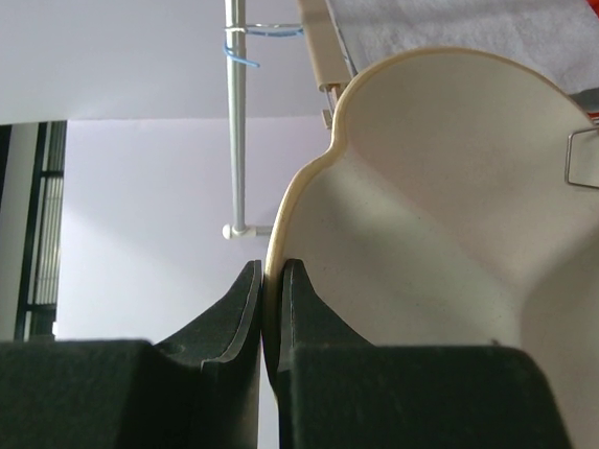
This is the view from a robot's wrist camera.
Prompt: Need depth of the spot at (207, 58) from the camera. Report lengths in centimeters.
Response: It's roughly 74.7 cm from the lens.

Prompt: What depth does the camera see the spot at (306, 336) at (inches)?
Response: Depth: 3.2 in.

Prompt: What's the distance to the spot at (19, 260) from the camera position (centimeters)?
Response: 256.1 cm from the camera.

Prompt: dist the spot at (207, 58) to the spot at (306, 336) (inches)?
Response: 30.0 in or so.

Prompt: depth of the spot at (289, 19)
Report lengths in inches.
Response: It's 26.6 in away.

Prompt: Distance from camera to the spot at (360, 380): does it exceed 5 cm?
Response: Nope

